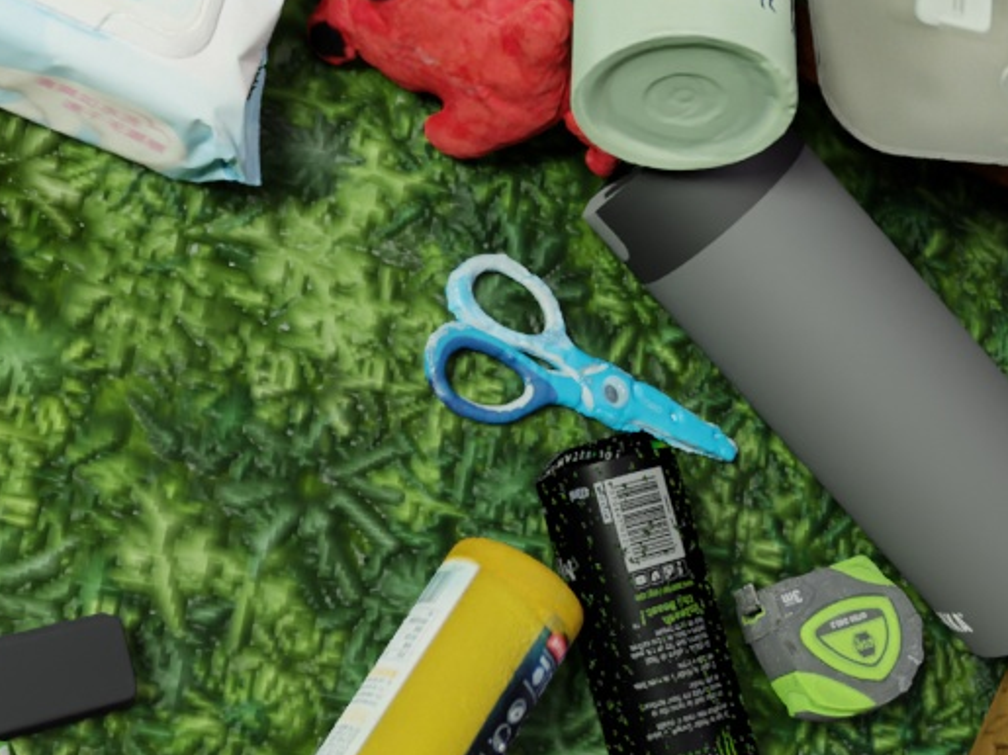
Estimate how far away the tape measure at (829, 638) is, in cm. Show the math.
Edge pixels: (756, 658), (920, 614)
Real size ≈ 6.6 cm
Size in the image = √((920 − 756)² + (658 − 614)²) = 170 px
Focal length ≈ 1800 px
Distance = focal length × real size / size in the image = 1800 × 6.6 / 170 = 69.9 cm
